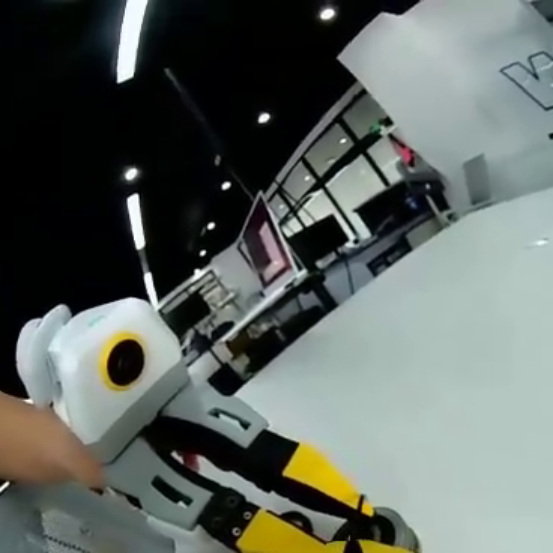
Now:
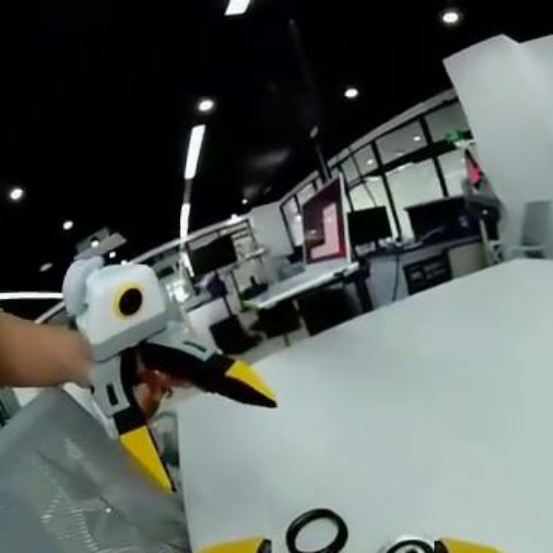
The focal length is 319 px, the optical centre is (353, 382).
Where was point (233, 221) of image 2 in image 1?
[198, 276]
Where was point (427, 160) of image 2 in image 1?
[358, 157]
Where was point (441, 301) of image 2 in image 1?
[398, 278]
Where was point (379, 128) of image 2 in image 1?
[303, 143]
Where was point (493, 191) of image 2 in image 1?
[428, 164]
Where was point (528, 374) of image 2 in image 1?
[488, 308]
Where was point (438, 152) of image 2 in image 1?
[365, 146]
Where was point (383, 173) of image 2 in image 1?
[323, 185]
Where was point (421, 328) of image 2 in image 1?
[379, 308]
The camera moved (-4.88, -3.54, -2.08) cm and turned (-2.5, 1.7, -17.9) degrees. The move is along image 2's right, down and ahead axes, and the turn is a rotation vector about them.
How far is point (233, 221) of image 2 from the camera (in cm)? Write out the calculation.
In image 1: (198, 276)
Lens distortion: too large to triangulate
Estimated depth ≈ 363.0 cm
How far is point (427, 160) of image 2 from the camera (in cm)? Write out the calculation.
In image 1: (358, 157)
Lens distortion: too large to triangulate
Estimated depth ≈ 256.0 cm
